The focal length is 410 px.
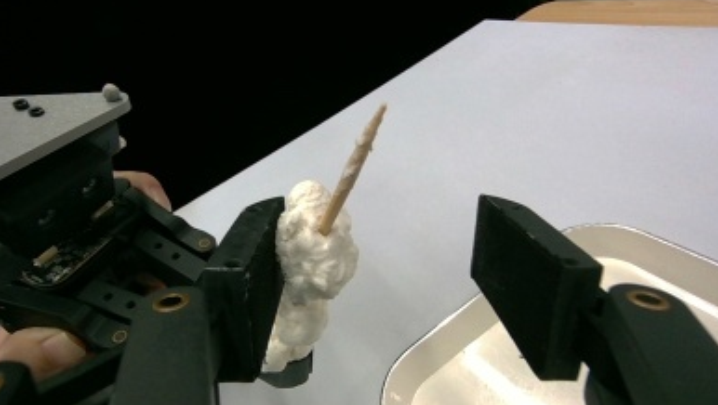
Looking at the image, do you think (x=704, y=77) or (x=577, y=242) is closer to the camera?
(x=577, y=242)

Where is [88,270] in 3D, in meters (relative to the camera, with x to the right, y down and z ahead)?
(-0.109, 0.027, 0.158)

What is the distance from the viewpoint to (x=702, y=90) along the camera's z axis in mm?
275

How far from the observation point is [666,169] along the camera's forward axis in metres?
0.24

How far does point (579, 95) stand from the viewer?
32.5 cm

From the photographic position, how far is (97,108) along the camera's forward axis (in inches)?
5.66

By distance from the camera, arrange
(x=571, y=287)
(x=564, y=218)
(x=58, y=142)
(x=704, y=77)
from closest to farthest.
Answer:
(x=571, y=287)
(x=58, y=142)
(x=564, y=218)
(x=704, y=77)

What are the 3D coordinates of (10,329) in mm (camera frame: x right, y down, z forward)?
(-146, 53, 163)

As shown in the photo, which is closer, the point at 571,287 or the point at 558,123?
the point at 571,287

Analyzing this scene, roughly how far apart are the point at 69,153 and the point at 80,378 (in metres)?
0.12

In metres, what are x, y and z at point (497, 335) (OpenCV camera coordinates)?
(0.067, 0.064, 0.197)

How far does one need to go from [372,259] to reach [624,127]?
19.1 centimetres

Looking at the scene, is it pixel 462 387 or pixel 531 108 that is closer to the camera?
pixel 462 387

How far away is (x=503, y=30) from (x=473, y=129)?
0.22m

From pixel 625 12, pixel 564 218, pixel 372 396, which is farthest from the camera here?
pixel 625 12

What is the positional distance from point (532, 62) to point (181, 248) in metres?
0.37

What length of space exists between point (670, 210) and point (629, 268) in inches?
1.82

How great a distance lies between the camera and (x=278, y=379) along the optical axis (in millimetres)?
145

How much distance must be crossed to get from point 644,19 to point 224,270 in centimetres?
48.7

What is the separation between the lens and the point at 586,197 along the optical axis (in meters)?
0.24

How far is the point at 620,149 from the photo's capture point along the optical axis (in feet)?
0.86

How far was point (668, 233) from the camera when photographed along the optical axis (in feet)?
0.68

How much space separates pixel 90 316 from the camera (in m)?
0.15
